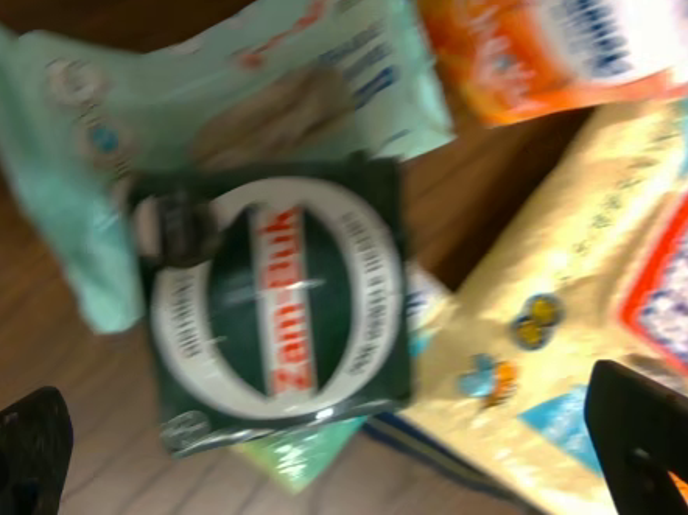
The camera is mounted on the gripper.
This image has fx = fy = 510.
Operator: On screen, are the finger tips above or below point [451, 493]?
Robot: The finger tips appear above point [451, 493] in the photo.
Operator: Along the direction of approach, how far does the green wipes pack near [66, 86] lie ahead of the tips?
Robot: Looks like 0.044 metres.
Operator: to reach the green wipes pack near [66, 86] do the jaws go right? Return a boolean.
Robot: False
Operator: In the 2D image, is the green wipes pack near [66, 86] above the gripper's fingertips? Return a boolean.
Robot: True.
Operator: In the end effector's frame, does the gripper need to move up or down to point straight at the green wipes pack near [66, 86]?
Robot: Go up.
